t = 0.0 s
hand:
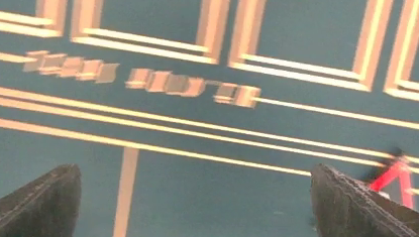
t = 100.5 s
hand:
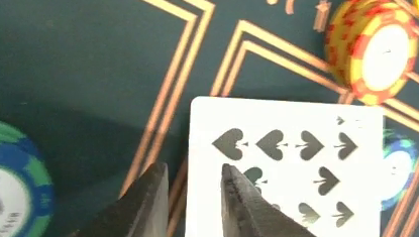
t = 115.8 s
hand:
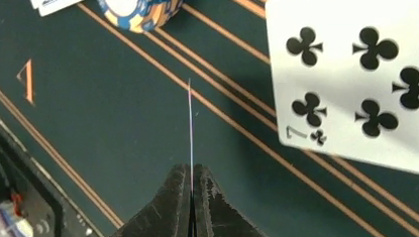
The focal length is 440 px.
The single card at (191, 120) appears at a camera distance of 9 inches.
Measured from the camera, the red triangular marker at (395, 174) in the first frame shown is 10 inches away.
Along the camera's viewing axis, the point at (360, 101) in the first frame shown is 10 inches out.
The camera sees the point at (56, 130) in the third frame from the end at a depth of 10 inches.
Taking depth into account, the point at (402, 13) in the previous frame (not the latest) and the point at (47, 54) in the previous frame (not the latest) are 5 inches apart.
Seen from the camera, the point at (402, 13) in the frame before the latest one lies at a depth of 7 inches.
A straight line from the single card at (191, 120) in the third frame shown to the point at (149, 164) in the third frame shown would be 2 inches long.
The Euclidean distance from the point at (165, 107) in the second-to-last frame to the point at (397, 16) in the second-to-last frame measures 4 inches.
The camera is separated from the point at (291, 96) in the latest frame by 7 inches.
